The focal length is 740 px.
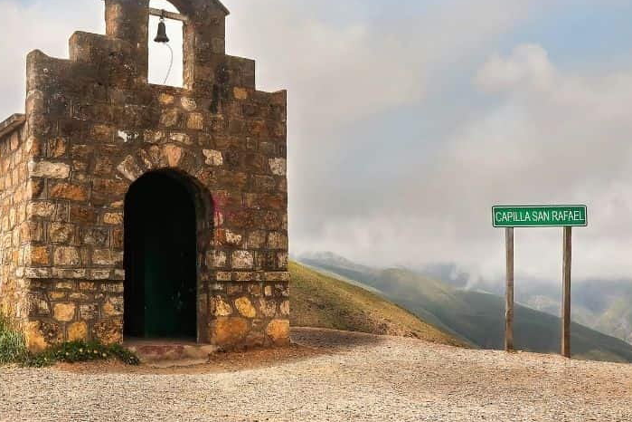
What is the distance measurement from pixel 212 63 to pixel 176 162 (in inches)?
66.4

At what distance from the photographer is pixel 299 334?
541 inches

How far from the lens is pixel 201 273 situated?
1110cm

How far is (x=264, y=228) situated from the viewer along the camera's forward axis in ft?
37.1

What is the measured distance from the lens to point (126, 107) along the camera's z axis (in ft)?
33.6

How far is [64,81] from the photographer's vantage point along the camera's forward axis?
9.81 m

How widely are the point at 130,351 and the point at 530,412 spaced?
5.30 metres

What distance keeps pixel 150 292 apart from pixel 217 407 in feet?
19.0

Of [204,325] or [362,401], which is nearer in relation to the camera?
[362,401]

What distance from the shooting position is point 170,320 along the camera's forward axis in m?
12.4

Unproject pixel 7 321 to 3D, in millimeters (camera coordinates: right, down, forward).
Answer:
(-4288, 1542, 10019)

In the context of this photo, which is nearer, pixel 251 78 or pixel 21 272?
pixel 21 272

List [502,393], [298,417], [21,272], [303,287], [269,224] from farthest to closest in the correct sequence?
[303,287] → [269,224] → [21,272] → [502,393] → [298,417]

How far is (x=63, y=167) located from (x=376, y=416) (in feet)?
18.1

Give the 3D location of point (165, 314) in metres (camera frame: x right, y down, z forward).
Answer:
(-2.55, 1.75, 12.32)

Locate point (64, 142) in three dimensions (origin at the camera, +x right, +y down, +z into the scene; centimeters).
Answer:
(-338, -92, 970)

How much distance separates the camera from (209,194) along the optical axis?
10873 mm

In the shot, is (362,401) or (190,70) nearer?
(362,401)

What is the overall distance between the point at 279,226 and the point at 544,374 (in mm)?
4319

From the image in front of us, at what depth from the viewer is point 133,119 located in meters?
10.3

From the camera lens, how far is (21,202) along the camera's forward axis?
32.4 feet

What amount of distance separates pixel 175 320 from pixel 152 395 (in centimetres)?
511

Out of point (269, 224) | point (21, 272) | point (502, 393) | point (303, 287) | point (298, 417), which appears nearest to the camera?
point (298, 417)
